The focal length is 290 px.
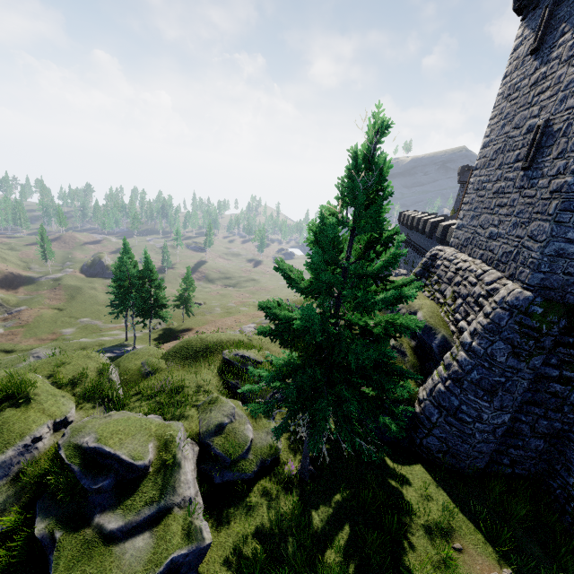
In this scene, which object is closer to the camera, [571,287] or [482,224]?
[571,287]

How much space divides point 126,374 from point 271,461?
1116 cm

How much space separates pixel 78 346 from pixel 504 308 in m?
51.0

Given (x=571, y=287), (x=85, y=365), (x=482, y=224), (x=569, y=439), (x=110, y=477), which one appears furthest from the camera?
(x=482, y=224)

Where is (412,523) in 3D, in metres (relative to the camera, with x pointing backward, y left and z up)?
(-9.73, -4.24, -8.01)

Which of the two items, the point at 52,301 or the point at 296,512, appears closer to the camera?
the point at 296,512

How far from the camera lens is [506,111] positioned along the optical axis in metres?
15.8

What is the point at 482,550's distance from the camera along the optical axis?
9086 mm

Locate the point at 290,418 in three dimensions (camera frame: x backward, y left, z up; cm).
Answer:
(-820, -9, -375)

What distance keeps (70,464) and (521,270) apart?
59.0 ft

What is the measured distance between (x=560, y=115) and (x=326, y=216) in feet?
37.9

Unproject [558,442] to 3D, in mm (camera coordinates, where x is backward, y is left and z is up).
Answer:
(-12219, -11551, -6625)

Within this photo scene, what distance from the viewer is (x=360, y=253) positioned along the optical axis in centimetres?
881

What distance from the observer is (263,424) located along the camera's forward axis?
13.0m

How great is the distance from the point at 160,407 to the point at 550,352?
53.1 ft

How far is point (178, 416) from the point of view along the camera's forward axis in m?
12.2

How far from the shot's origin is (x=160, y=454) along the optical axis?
377 inches

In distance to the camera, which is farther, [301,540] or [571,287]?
[571,287]

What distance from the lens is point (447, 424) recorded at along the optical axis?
480 inches

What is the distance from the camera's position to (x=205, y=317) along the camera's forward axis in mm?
55219

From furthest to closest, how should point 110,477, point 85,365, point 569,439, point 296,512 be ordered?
point 85,365, point 569,439, point 296,512, point 110,477

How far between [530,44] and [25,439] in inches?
1099

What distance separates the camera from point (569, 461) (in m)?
11.6
